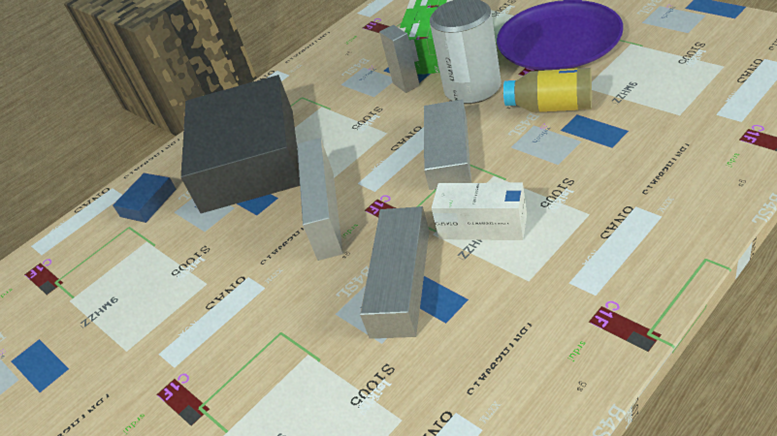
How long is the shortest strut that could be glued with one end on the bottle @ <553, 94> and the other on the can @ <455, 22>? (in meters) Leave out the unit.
0.02
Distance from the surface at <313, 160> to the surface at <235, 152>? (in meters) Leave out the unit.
0.10
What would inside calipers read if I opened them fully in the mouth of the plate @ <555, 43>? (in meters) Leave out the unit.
0.16
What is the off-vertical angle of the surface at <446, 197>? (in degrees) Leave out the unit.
90
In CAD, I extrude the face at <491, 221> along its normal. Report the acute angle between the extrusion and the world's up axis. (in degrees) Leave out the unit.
90
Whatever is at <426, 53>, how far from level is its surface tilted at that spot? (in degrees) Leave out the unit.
90
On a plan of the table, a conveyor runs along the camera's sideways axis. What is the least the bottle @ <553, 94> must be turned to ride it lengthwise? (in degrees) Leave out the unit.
12
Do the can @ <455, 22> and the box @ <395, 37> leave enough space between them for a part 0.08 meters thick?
no
